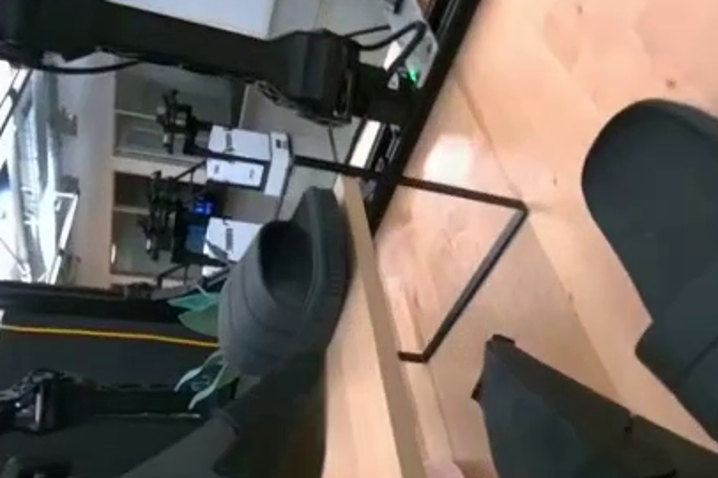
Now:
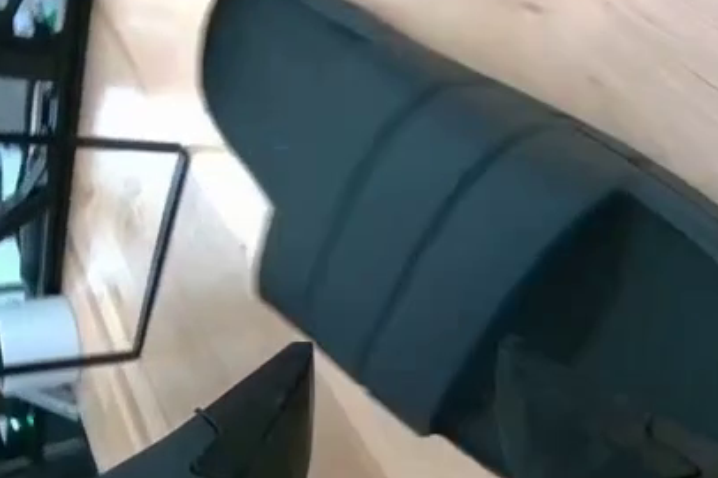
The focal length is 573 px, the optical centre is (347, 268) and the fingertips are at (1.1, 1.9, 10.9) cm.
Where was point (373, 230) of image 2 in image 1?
out of view
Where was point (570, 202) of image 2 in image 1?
out of view
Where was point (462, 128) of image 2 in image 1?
out of view
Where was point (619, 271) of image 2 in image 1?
out of view
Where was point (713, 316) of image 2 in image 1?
out of view
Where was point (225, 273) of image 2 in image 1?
[544, 313]
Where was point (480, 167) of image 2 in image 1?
out of view
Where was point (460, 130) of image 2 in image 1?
out of view
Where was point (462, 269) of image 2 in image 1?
out of view
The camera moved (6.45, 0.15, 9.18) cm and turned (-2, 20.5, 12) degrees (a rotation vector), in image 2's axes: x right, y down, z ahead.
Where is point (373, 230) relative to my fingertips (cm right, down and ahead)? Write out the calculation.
Match in image 1: out of view, so can't triangulate
Estimated depth ≈ 14.7 cm
Right of the camera = (x - centre x) * depth / focal length = (373 - 347) * 14.7 / 573 = 0.7 cm
Down from the camera = (y - centre y) * depth / focal length = (230 - 268) * 14.7 / 573 = -1.0 cm
From the fingertips = (right, down, depth) - fingertips = (0.7, -1.0, 14.7) - (1.1, 1.9, 10.9) = (-0.4, -2.9, 3.8) cm
Between the fingers? no
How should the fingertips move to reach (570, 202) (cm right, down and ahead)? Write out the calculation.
Match in image 1: out of view, so can't triangulate
Estimated depth ≈ 12.1 cm
Right of the camera = (x - centre x) * depth / focal length = (570 - 347) * 12.1 / 573 = 4.7 cm
Down from the camera = (y - centre y) * depth / focal length = (202 - 268) * 12.1 / 573 = -1.4 cm
From the fingertips = (right, down, depth) - fingertips = (4.7, -1.4, 12.1) - (1.1, 1.9, 10.9) = (3.6, -3.3, 1.2) cm
Between the fingers? no
